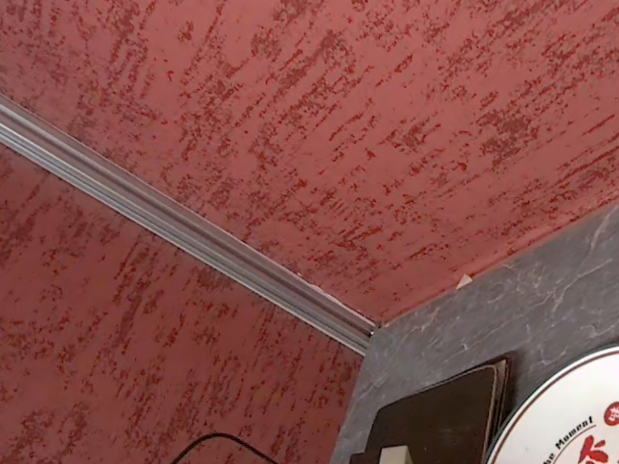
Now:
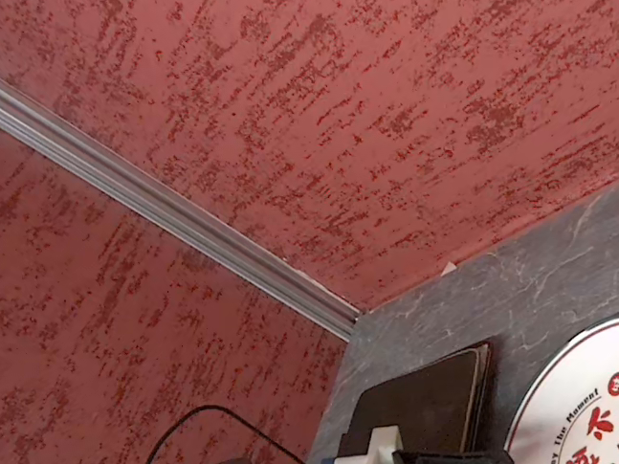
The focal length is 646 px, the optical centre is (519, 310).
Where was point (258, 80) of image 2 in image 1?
[270, 98]
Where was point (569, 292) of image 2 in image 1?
[588, 306]
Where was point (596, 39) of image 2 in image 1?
[611, 48]
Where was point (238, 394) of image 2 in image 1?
[255, 411]
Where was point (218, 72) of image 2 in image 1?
[230, 90]
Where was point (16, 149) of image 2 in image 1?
[32, 172]
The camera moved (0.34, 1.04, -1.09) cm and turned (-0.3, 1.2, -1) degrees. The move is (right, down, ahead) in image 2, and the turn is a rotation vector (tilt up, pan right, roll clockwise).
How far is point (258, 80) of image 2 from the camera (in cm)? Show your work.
Same point in image 1: (270, 98)
Lens distortion: small, but non-square pixels can throw off triangulation
Depth by eye: about 63.9 cm
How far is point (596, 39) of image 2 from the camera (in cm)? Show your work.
Same point in image 1: (611, 48)
Lens distortion: small, but non-square pixels can throw off triangulation
Depth by eye: about 53.7 cm
